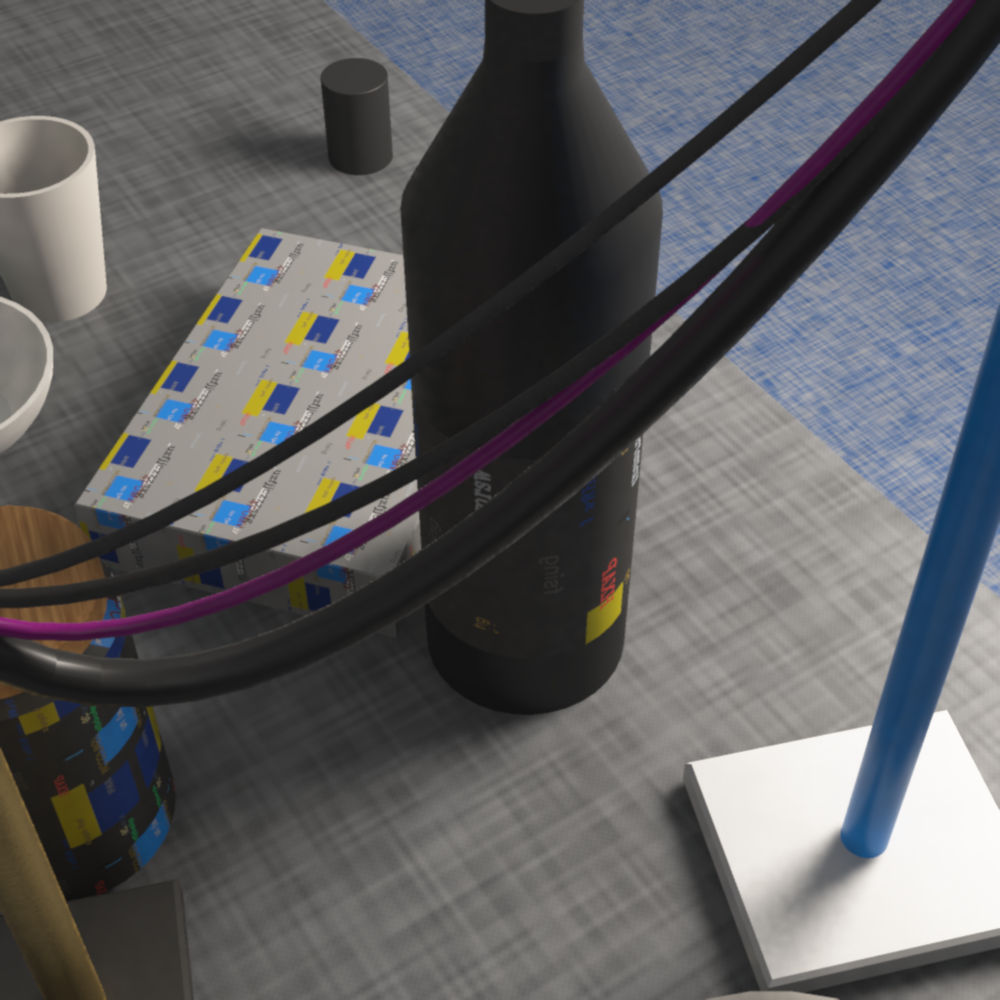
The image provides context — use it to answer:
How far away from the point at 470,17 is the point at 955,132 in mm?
823

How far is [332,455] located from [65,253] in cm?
20.5

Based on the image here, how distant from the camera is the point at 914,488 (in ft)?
6.088

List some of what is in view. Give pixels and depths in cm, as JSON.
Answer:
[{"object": "cup", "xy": [50, 219], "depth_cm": 77.8}, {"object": "bottle", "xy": [460, 252], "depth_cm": 49.0}]

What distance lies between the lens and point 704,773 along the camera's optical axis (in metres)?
0.620

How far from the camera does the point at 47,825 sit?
0.552 m

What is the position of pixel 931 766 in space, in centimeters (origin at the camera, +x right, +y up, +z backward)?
(17.4, -10.7, -62.2)

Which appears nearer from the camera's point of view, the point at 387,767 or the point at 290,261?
the point at 387,767

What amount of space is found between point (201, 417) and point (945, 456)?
135.5 cm

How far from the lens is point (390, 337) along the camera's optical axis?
0.762m

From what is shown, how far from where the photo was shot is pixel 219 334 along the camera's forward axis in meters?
0.764

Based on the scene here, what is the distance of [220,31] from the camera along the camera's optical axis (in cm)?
103.7

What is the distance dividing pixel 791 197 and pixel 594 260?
0.138 metres

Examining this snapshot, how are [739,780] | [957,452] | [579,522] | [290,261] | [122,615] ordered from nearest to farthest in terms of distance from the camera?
[957,452] → [122,615] → [579,522] → [739,780] → [290,261]

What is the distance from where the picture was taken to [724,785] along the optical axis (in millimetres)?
616

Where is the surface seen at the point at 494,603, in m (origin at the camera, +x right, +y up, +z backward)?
(-0.002, -0.041, -0.606)

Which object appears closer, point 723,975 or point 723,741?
point 723,975

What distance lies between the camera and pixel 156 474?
2.292 ft
